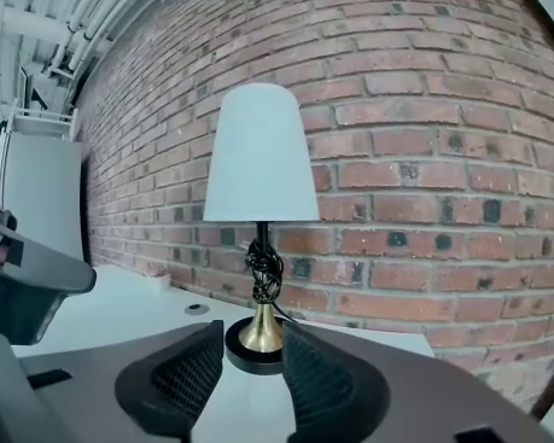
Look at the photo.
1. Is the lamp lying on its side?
No, the lamp is standing upright.
2. How far from the camera would you say the spot at pixel column 124, row 208 is? [mm] No need to be exact.
~617 mm
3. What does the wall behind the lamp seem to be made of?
Red brick.
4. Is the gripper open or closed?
It's open.
